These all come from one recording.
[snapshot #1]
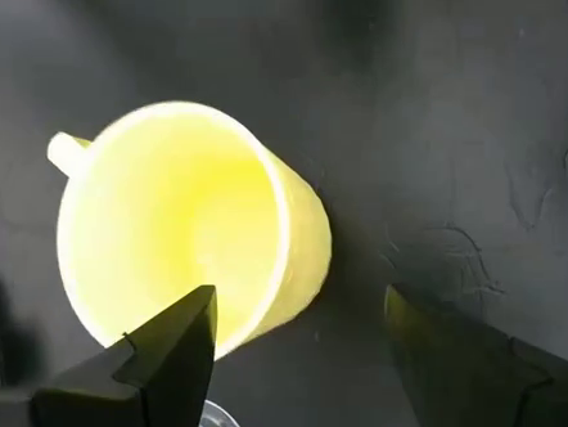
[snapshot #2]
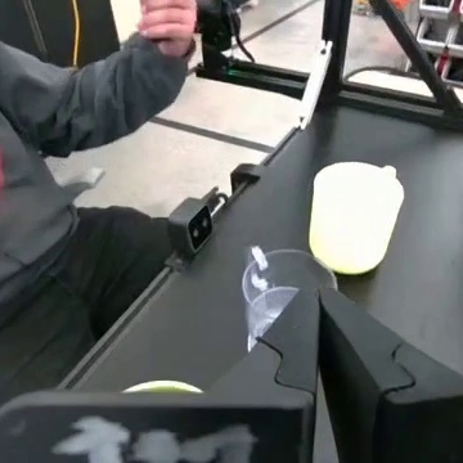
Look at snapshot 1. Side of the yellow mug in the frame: left.
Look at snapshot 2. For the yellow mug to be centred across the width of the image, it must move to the left.
